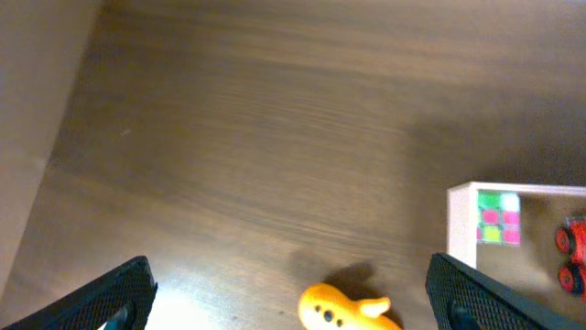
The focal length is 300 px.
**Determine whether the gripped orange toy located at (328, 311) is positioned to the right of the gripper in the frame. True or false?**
true

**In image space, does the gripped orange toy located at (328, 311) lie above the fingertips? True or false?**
false

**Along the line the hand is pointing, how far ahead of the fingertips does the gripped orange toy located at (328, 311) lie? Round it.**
17 cm

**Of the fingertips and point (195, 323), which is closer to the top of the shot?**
the fingertips

